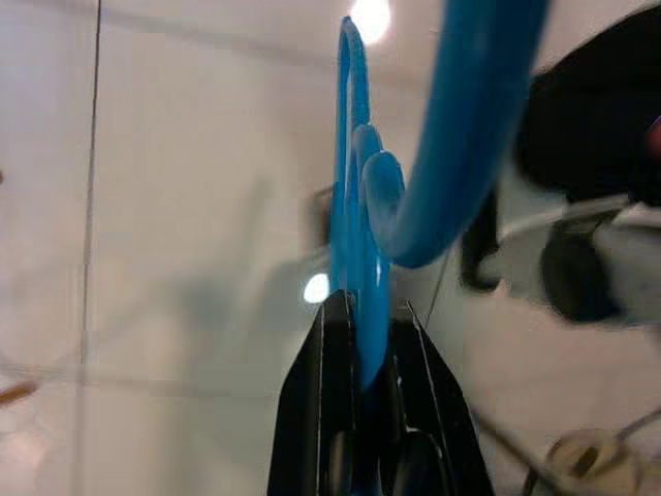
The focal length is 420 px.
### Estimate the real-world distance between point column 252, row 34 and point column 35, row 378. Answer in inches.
26.2 in

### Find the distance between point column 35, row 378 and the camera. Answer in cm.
71.4 cm

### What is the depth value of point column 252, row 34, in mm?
608 mm

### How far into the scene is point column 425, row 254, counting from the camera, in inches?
2.6 in

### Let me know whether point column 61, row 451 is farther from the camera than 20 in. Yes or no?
yes

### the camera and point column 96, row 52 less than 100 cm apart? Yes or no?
yes

